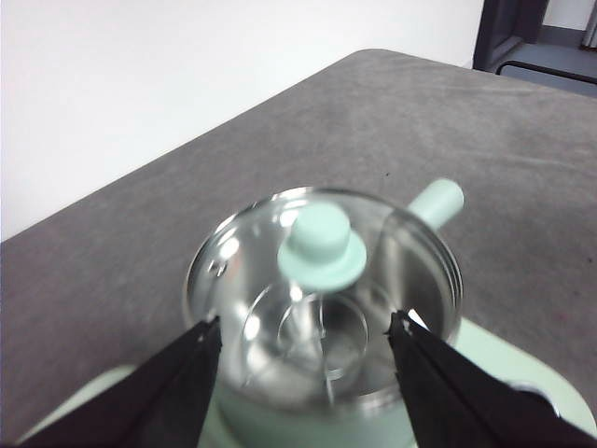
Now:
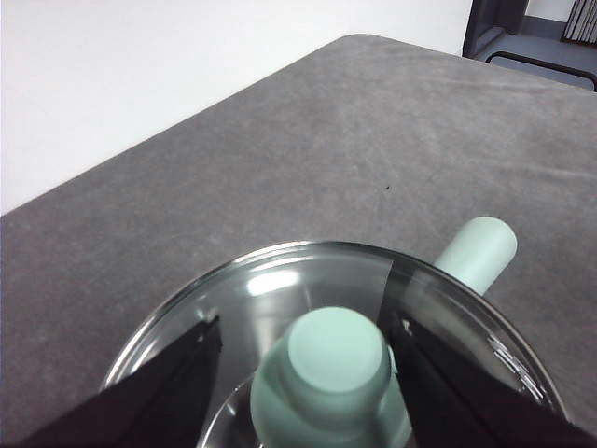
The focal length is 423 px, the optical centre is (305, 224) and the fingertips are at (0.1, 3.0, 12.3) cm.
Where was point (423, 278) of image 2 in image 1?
[388, 210]
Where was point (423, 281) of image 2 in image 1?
[389, 212]
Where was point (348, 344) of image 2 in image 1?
[329, 224]
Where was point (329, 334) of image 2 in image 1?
[320, 220]
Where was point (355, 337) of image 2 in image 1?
[334, 221]
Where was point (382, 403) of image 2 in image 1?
[348, 249]
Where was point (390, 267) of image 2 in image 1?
[369, 205]
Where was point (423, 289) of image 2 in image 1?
[389, 219]
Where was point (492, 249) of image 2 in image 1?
[445, 200]
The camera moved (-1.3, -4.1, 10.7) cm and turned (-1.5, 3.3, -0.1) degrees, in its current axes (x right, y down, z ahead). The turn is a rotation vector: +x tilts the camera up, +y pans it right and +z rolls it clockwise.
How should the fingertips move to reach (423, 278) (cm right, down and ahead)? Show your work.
In image 1: (388, 210)
Lens distortion: small
Corrected for the turn = (388, 210) rotated by (1.5, -3.3, 0.1) degrees = (363, 199)
Parallax in y = 199 - 278 = -79 px
Pixels from centre = 199 - 224 = -25 px
Depth = (focal length * move down - pixels from centre * move ahead) / parallax = (423 * (-4.1) - (-25) * 10.7) / (-79) = (-1734.3 - (-267.5)) / (-79) = -1466.8 / (-79) = 18.6 cm
Right of the camera = (x - centre x) * depth / focal length = (423 - 305) * 18.6 / 423 = 5.2 cm
Down from the camera = (y - centre y) * depth / focal length = (278 - 224) * 18.6 / 423 = 2.4 cm
From the fingertips = (right, down, depth) - fingertips = (5.2, 2.4, 18.6) - (0.1, 3.0, 12.3) = (5.1, -0.6, 6.3) cm
If I closed now, would that point be between the fingertips? no
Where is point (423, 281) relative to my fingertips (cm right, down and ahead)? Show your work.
In image 1: (389, 212)
Lens distortion: small
Corrected for the turn = (389, 212) rotated by (1.5, -3.3, 0.1) degrees = (364, 201)
Parallax in y = 201 - 281 = -80 px
Pixels from centre = 201 - 224 = -23 px
Depth = (focal length * move down - pixels from centre * move ahead) / parallax = (423 * (-4.1) - (-23) * 10.7) / (-80) = (-1734.3 - (-246.1)) / (-80) = -1488.2 / (-80) = 18.6 cm
Right of the camera = (x - centre x) * depth / focal length = (423 - 305) * 18.6 / 423 = 5.2 cm
Down from the camera = (y - centre y) * depth / focal length = (281 - 224) * 18.6 / 423 = 2.5 cm
From the fingertips = (right, down, depth) - fingertips = (5.2, 2.5, 18.6) - (0.1, 3.0, 12.3) = (5.1, -0.5, 6.3) cm
If I closed now, would that point be between the fingertips? no
